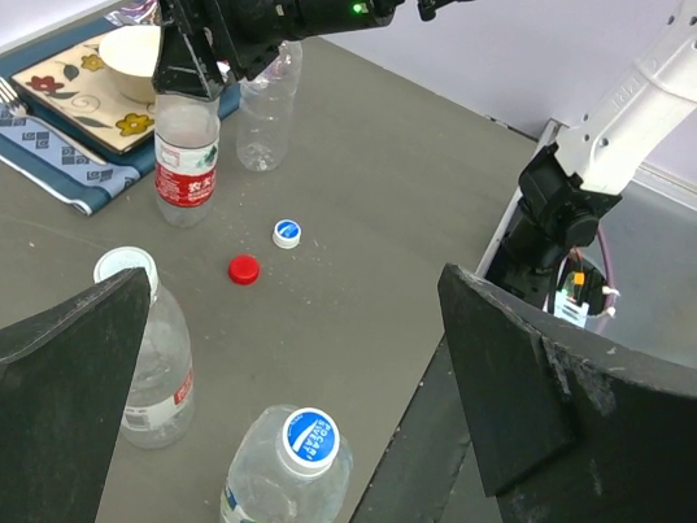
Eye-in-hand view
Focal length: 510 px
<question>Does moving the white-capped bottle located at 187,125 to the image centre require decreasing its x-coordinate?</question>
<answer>no</answer>
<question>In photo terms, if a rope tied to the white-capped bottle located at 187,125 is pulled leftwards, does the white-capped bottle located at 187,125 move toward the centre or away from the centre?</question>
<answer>away from the centre</answer>
